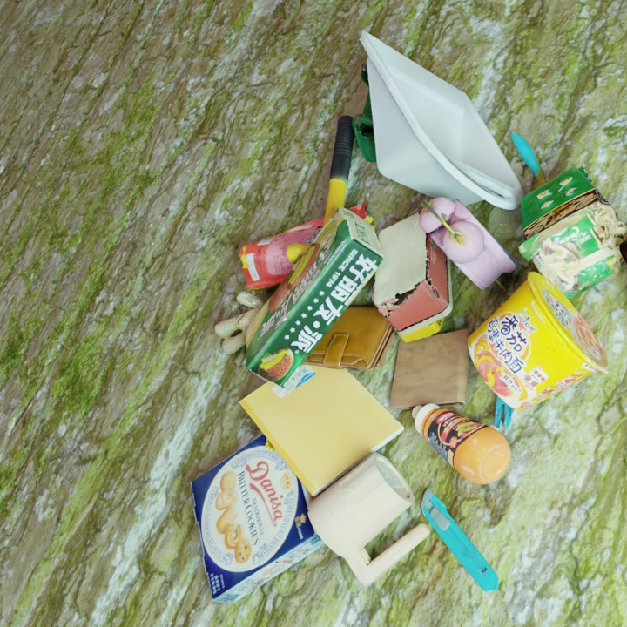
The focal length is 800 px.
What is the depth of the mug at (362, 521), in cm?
95.7
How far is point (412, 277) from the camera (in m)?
1.018
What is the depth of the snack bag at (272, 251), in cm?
122.3
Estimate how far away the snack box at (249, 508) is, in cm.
106.8
